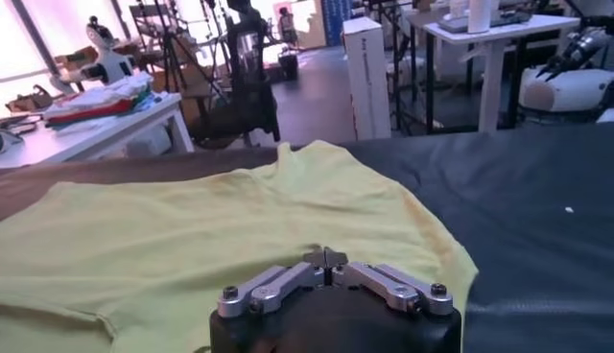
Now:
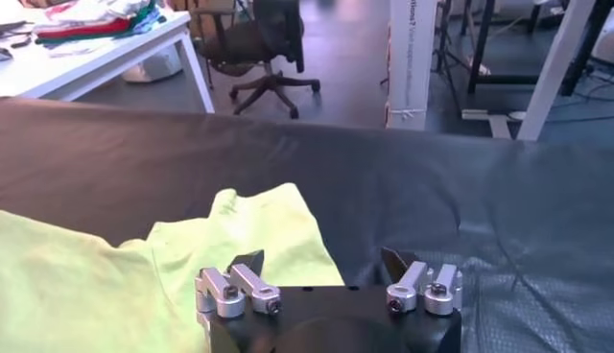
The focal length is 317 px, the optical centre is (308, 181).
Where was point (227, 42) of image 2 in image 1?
[210, 120]
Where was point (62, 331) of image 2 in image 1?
[134, 285]
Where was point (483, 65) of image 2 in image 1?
[435, 120]
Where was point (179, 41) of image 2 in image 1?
[172, 117]
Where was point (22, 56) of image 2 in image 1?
[32, 138]
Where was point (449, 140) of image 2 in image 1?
[406, 140]
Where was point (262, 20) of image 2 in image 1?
[240, 100]
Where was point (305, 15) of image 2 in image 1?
[277, 96]
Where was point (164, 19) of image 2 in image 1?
[160, 99]
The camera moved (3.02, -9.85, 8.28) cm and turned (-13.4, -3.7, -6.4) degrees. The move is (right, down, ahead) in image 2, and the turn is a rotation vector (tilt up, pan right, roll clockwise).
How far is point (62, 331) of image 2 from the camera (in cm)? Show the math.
Same point in image 1: (134, 285)
Lens distortion: small
With the camera's turn undone = (134, 285) rotated by (13.4, 3.7, 6.4) degrees = (160, 188)
Parallax in y = 188 - 331 = -143 px
Pixels from centre = 188 - 181 = 7 px
Depth = (focal length * move down - pixels from centre * move ahead) / parallax = (317 * (-9.85) - 7 * 8.28) / (-143) = (-3122.45 - 57.96) / (-143) = -3180.41 / (-143) = 22.2 cm
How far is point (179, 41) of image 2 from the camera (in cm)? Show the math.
Same point in image 1: (172, 117)
Lens distortion: small
With the camera's turn undone = (172, 117) rotated by (13.4, 3.7, 6.4) degrees = (198, 22)
Parallax in x = 198 - 179 = 19 px
Pixels from centre = 198 - 308 = -110 px
Depth = (focal length * move right - pixels from centre * move ahead) / parallax = (317 * 3.02 - (-110) * 8.28) / 19 = (957.34 - (-910.8)) / 19 = 1868.14 / 19 = 98.3 cm
